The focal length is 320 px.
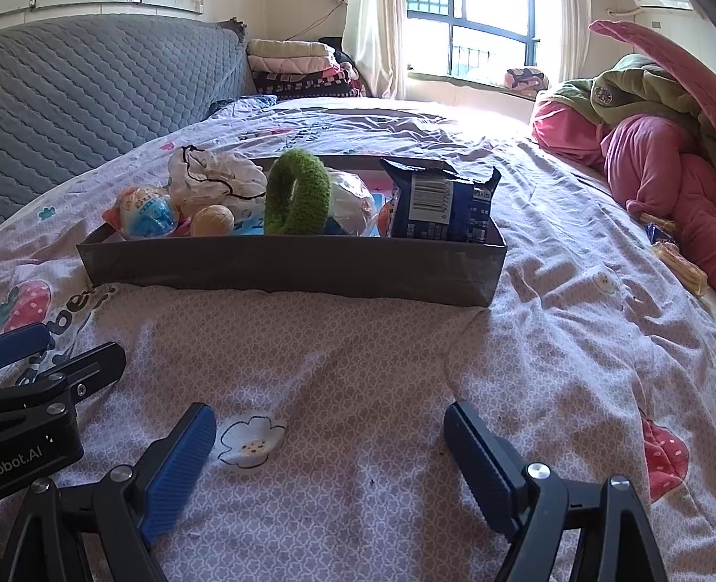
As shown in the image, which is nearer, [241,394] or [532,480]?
[532,480]

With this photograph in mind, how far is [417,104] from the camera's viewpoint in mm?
1299

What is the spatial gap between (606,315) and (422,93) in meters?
2.830

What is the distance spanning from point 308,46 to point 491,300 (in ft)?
6.524

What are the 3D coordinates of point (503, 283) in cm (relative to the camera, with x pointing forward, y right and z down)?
(19.8, 9.7, -0.7)

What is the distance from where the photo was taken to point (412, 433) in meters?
0.113

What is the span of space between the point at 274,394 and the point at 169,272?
0.117 metres

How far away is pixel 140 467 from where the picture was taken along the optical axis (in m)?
0.061

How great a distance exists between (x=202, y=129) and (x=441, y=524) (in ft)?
2.875

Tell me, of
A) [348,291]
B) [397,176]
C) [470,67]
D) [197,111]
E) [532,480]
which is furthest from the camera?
[470,67]

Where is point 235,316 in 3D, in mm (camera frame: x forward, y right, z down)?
(160, -64, 13)

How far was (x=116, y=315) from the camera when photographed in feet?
0.513

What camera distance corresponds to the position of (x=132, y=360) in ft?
0.434

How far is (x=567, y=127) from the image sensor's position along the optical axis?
67.0 centimetres

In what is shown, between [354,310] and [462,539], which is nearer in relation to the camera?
[462,539]

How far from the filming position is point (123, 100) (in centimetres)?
66.9

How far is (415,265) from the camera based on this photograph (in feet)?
0.544

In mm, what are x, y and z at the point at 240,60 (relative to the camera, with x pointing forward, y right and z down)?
(1351, -604, -1297)

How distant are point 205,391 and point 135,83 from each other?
1144 millimetres

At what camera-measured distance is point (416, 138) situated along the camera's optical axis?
0.584 meters

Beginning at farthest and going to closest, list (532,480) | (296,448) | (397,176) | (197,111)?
(197,111) → (397,176) → (296,448) → (532,480)

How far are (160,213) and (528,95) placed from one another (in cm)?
312.2

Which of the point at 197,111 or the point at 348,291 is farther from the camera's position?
the point at 197,111
